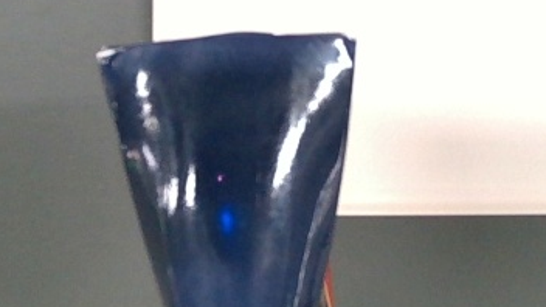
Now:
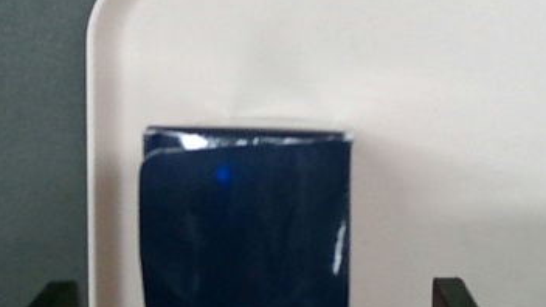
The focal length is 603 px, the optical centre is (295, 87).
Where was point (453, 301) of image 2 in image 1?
on the gripper
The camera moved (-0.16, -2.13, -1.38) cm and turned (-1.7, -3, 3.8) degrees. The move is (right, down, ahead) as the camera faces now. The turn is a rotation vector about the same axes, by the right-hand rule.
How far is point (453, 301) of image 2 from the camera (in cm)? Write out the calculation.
In image 1: it moves with the camera, so can't triangulate
Estimated depth ≈ 13.1 cm
